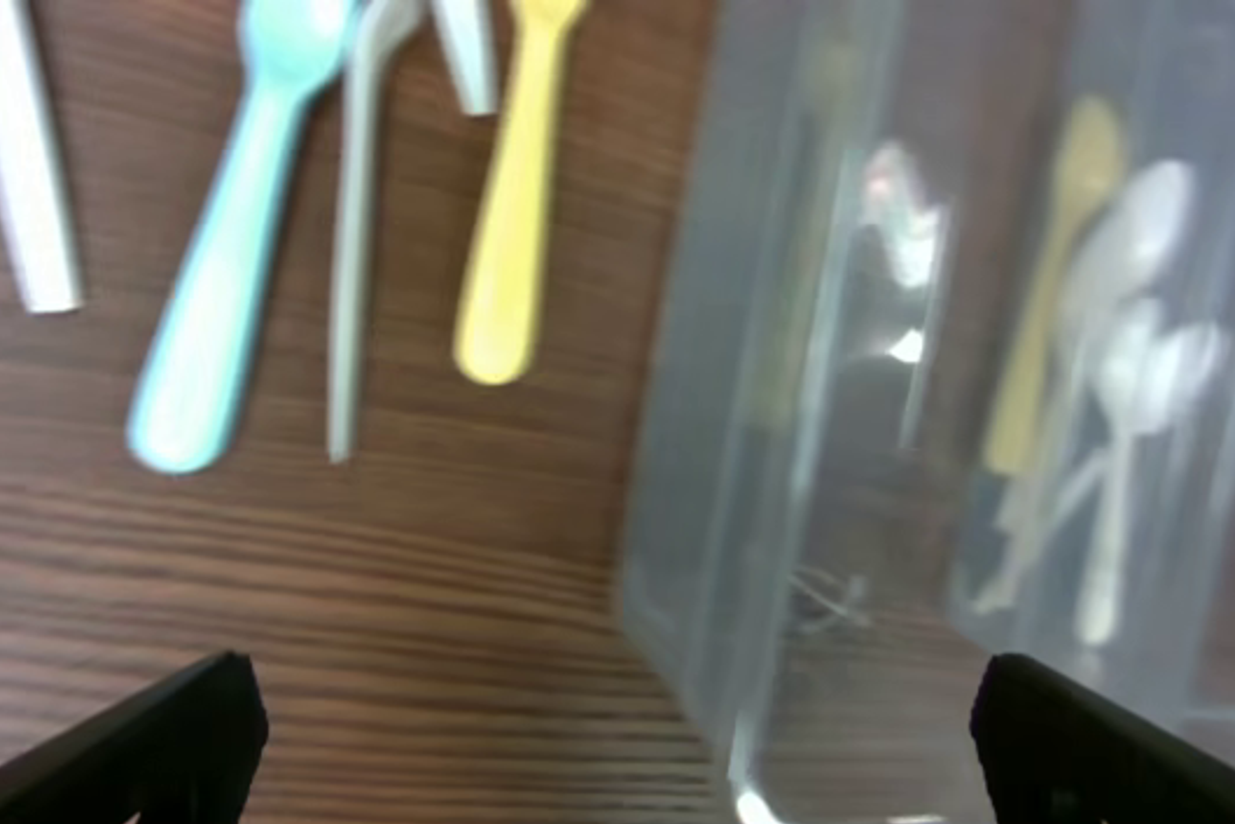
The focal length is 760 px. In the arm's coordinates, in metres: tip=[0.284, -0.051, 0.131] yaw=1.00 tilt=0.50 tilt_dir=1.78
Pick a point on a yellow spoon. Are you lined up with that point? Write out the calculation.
Yellow spoon: pixel (1093, 148)
Where the gripper would land: (445, 482)
Offset right in the image ≈ 0.272 m
Offset up in the image ≈ 0.127 m
Image right, in the arm's axes = (cos(yaw), sin(yaw)) = (cos(1.00), sin(1.00)) = (0.540, 0.841)
Image up, in the arm's axes = (-sin(yaw), cos(yaw)) = (-0.841, 0.540)
Move = offset right * image right + offset up * image up = 0.272 * (0.540, 0.841) + 0.127 * (-0.841, 0.540) = (0.040, 0.297) m
New position = tip + move = (0.284, -0.051) + (0.040, 0.297) = (0.324, 0.246) m
Length of the move = sqrt(0.040^2 + 0.297^2) = 0.300 m
Lined up (within 0.02 m)? 0.300 >= 0.02, so no
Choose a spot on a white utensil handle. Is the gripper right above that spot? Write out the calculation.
White utensil handle: pixel (8, 94)
Where the gripper would land: (445, 482)
Offset right in the image ≈ -0.102 m
Offset up in the image ≈ 0.101 m
Image right, in the arm's axes = (cos(yaw), sin(yaw)) = (cos(1.00), sin(1.00)) = (0.540, 0.841)
Image up, in the arm's axes = (-sin(yaw), cos(yaw)) = (-0.841, 0.540)
Move = offset right * image right + offset up * image up = -0.102 * (0.540, 0.841) + 0.101 * (-0.841, 0.540) = (-0.140, -0.031) m
New position = tip + move = (0.284, -0.051) + (-0.140, -0.031) = (0.144, -0.082) m
Length of the move = sqrt((-0.140)^2 + (-0.031)^2) = 0.143 m
Lined up (within 0.02 m)? 0.143 >= 0.02, so no
